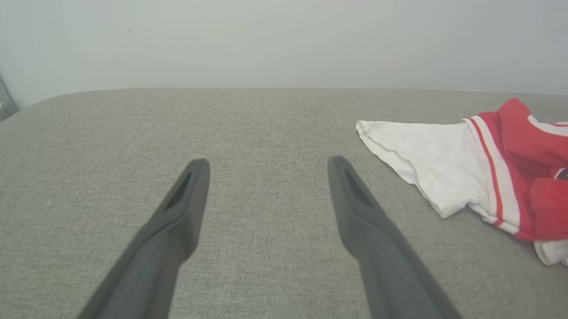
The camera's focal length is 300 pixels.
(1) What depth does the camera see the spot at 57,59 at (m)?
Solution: 0.61
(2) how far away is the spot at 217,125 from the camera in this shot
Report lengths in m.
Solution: 0.34
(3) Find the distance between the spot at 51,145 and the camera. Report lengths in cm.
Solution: 32
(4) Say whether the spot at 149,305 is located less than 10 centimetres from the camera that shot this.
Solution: yes
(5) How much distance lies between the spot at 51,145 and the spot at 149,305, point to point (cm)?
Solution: 34
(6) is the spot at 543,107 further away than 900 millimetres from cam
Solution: no
